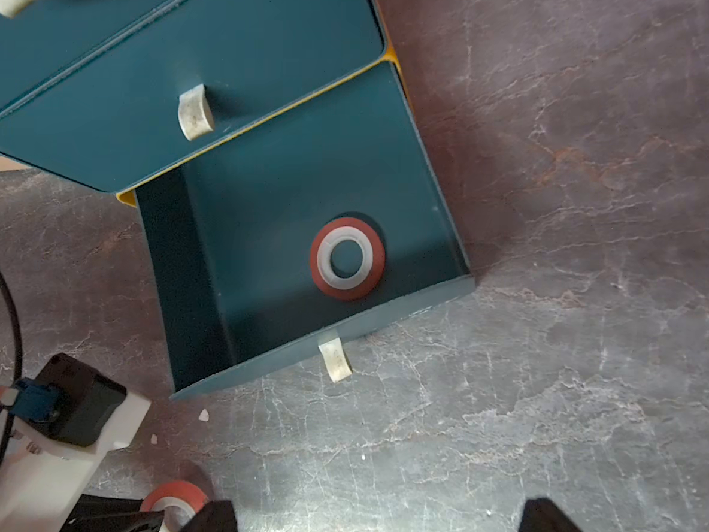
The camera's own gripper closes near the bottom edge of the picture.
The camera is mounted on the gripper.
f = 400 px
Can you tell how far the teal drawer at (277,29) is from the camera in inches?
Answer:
6.9 inches
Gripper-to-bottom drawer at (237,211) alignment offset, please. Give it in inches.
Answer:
4.2 inches left, 0.1 inches up
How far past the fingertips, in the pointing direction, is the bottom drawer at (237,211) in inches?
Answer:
9.5 inches
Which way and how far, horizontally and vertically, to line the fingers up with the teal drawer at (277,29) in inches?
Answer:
1.7 inches left, 4.2 inches up
